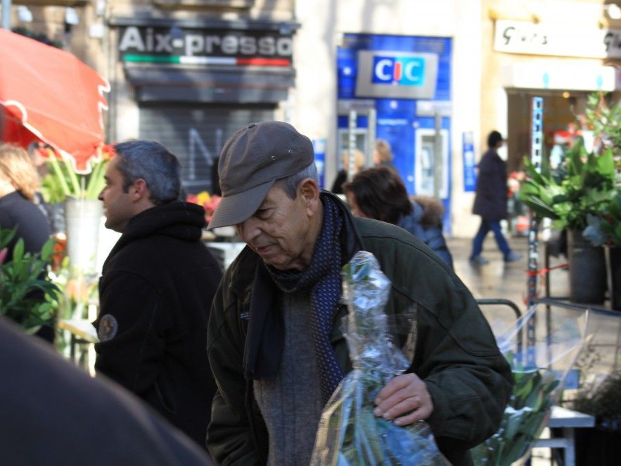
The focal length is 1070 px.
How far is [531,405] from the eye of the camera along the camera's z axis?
3.46 metres

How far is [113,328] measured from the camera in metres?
3.52

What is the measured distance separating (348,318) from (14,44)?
15.0 ft

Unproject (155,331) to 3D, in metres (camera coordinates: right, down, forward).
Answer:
(-0.51, 0.33, 3.54)

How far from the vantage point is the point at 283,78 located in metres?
19.9

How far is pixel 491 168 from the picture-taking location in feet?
52.2

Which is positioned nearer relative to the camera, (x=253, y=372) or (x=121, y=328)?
(x=253, y=372)

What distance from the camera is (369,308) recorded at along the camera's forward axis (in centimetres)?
219

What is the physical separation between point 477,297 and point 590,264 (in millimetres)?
6490

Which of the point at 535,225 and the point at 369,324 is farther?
the point at 535,225

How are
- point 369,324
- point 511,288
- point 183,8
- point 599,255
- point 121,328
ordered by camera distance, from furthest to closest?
point 183,8
point 511,288
point 599,255
point 121,328
point 369,324

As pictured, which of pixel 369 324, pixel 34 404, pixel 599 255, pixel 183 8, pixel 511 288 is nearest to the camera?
pixel 34 404

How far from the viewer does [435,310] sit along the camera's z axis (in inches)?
94.0

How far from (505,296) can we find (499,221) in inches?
141

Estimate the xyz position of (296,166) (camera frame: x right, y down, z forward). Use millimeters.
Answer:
(-34, -159, 2547)

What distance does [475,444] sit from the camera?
2.42m

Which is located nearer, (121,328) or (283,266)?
(283,266)

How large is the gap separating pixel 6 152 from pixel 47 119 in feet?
1.67

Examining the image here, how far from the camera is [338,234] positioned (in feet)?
8.35

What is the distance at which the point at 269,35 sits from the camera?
19961 mm

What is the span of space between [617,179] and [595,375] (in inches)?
41.5

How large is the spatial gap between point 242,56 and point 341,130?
237 cm

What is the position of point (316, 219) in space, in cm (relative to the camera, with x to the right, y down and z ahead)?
(1, -3, 258)
